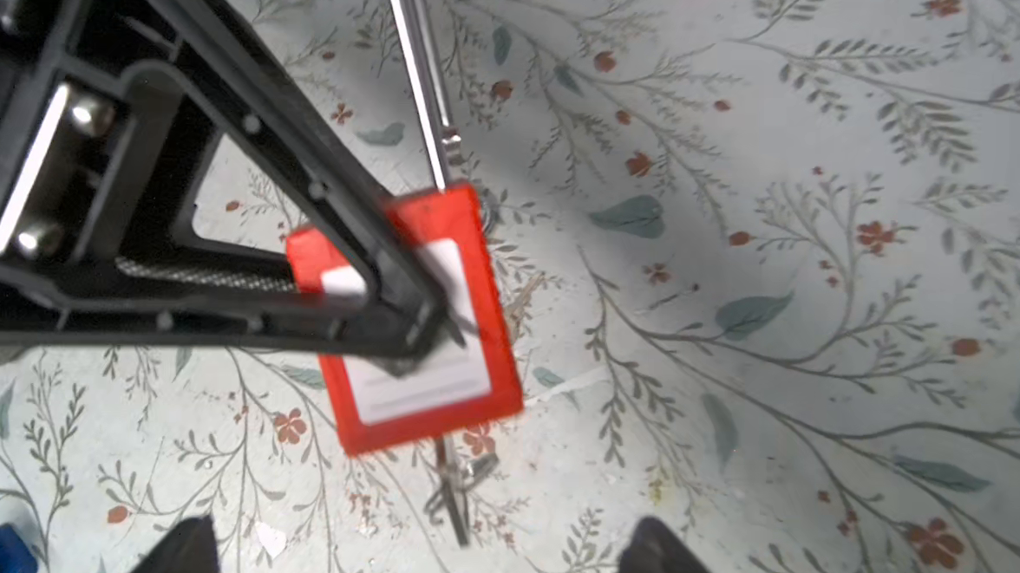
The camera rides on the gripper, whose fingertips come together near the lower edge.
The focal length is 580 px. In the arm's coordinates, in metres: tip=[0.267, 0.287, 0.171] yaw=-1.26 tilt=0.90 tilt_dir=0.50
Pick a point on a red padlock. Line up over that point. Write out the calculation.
Red padlock: at (461, 384)
Where the gripper would land: (507, 512)
Gap right in the image: about 0.006 m (as if seen from straight overhead; perspective puts the point's pixel left of the landing spot)
Gap up in the image: about 0.026 m
Image right, in the arm's axes = (cos(yaw), sin(yaw)) = (cos(-1.26), sin(-1.26)) = (0.306, -0.952)
Image up, in the arm's axes = (-sin(yaw), cos(yaw)) = (0.952, 0.306)
Move = gap right * image right + gap up * image up = 0.006 * (0.306, -0.952) + 0.026 * (0.952, 0.306) = (0.027, 0.002) m
Goal = tip + move = (0.267, 0.287) + (0.027, 0.002) = (0.294, 0.289) m
Distance to move = sqrt(0.027^2 + 0.002^2) = 0.027 m
Already lined up (within 0.02 m)? 0.027 >= 0.02, so no
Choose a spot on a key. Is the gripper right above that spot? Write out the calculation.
Key: at (454, 489)
Where the gripper would land: (507, 512)
Gap right in the image: about -0.021 m
Gap up in the image: about 0.009 m
Image right, in the arm's axes = (cos(yaw), sin(yaw)) = (cos(-1.26), sin(-1.26)) = (0.306, -0.952)
Image up, in the arm's axes = (-sin(yaw), cos(yaw)) = (0.952, 0.306)
Move = gap right * image right + gap up * image up = -0.021 * (0.306, -0.952) + 0.009 * (0.952, 0.306) = (0.002, 0.023) m
Goal = tip + move = (0.267, 0.287) + (0.002, 0.023) = (0.269, 0.310) m
Distance to move = sqrt(0.002^2 + 0.023^2) = 0.023 m
Lined up (within 0.02 m)? 0.023 >= 0.02, so no
